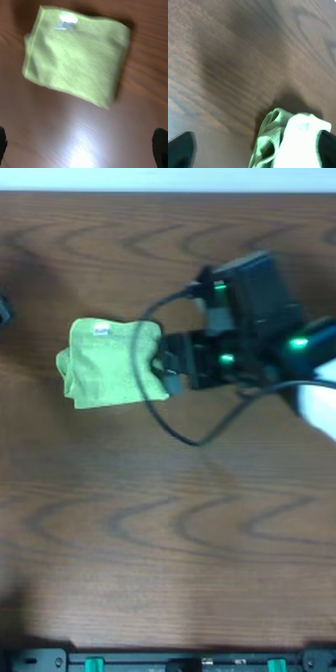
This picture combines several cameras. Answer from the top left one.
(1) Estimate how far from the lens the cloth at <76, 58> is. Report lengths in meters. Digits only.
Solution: 0.221
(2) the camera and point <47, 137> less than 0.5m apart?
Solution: Yes
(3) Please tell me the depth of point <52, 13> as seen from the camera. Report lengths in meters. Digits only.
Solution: 0.228
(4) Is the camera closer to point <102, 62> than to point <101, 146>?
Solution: Yes
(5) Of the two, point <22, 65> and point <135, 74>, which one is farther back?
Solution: point <22, 65>
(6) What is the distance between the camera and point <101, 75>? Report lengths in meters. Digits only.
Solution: 0.211
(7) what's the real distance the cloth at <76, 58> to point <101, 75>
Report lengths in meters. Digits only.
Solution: 0.044
